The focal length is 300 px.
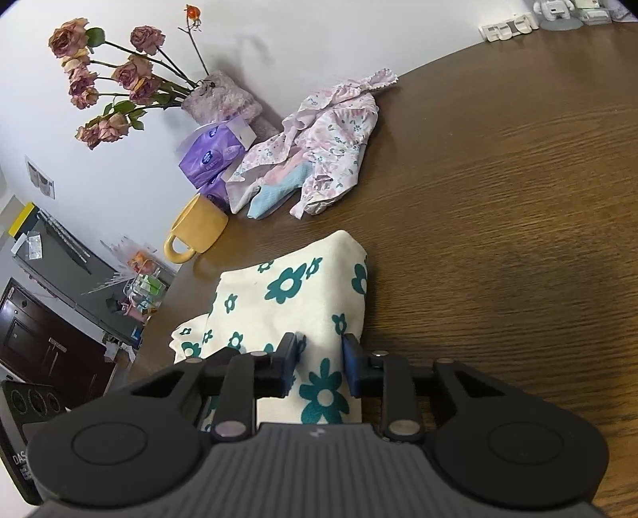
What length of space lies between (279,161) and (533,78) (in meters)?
0.396

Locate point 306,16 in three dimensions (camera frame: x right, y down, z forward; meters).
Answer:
(-0.023, -0.484, 0.415)

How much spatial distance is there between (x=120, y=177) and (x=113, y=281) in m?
1.048

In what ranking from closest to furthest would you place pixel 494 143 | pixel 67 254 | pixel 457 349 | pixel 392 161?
1. pixel 457 349
2. pixel 494 143
3. pixel 392 161
4. pixel 67 254

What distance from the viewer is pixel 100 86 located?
0.583 m

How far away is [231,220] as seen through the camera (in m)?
0.540

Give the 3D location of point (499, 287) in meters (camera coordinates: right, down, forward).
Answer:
(0.098, 0.010, 0.141)

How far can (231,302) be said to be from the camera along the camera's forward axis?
210 mm

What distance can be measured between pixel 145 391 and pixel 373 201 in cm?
24.4

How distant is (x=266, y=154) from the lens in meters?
0.466

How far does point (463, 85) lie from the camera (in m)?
0.293

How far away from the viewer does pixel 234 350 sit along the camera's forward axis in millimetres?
165

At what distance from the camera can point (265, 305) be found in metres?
0.180

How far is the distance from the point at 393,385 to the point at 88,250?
3086 mm

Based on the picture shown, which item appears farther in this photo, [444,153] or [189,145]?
[189,145]

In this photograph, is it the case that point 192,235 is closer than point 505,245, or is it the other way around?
point 505,245

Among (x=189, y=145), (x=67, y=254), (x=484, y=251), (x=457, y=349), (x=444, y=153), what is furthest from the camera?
(x=67, y=254)

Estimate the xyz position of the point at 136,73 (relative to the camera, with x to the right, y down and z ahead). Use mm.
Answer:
(-348, -377, 396)

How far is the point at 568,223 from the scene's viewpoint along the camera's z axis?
125 millimetres

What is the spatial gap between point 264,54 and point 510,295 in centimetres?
64.4

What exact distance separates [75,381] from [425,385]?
465.5cm

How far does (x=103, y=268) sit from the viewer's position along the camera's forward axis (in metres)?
2.320

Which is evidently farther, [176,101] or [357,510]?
[176,101]
